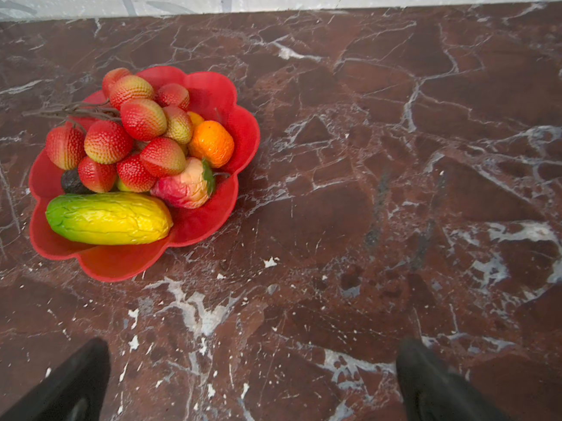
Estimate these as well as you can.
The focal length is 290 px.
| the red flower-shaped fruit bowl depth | 271 mm |
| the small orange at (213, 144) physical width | 46 mm |
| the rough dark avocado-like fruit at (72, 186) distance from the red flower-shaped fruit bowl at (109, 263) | 98 mm |
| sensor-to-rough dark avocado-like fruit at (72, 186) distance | 311 mm |
